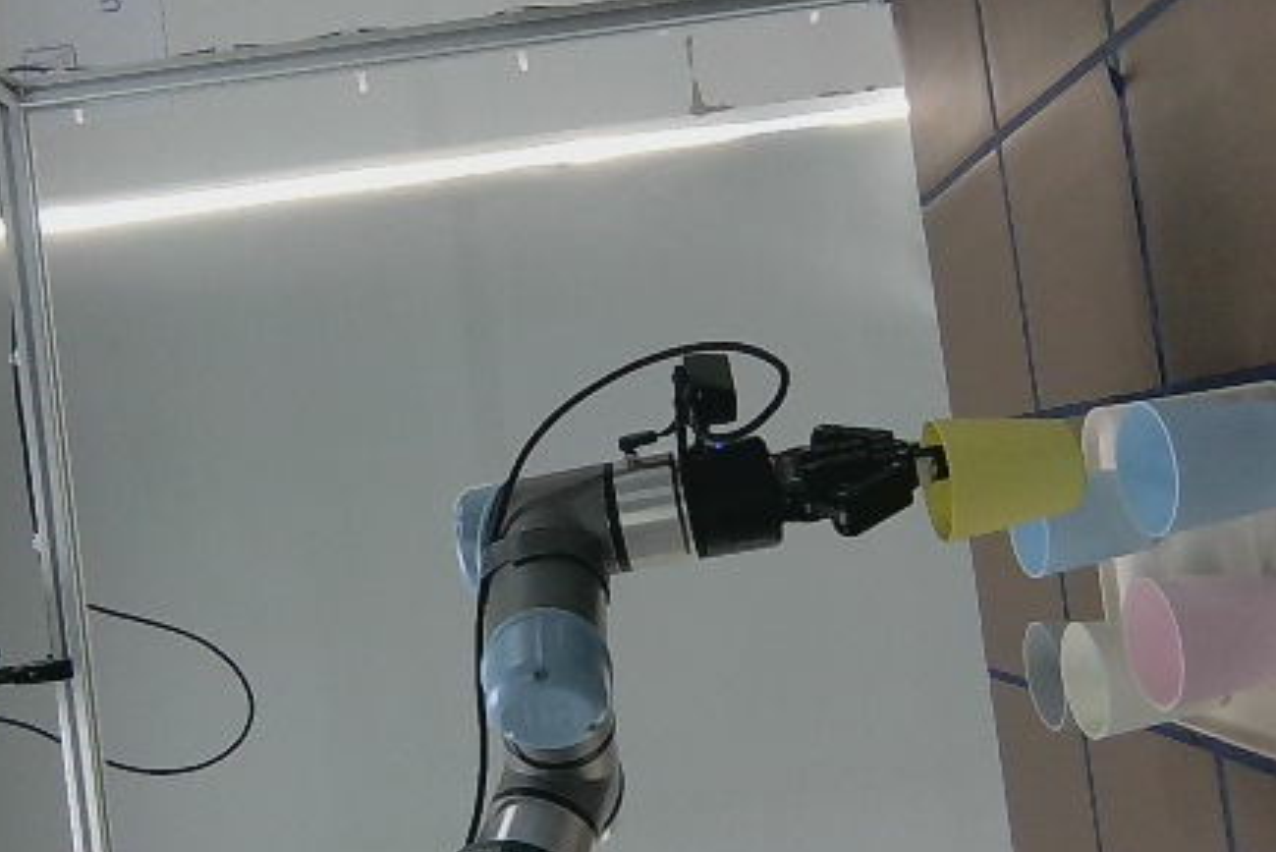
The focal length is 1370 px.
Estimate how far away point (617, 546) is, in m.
0.860
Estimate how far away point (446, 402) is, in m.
2.673
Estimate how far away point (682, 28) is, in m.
1.448
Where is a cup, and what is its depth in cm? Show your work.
Location: (1206, 638)
Endpoints: (1218, 577), (1225, 697)
Size in the image = √((1225 − 1218)² + (697 − 577)²) = 120 px
Real size ≈ 6.7 cm
Depth = focal length × real size / size in the image = 1370 × 6.7 / 120 = 76.5 cm
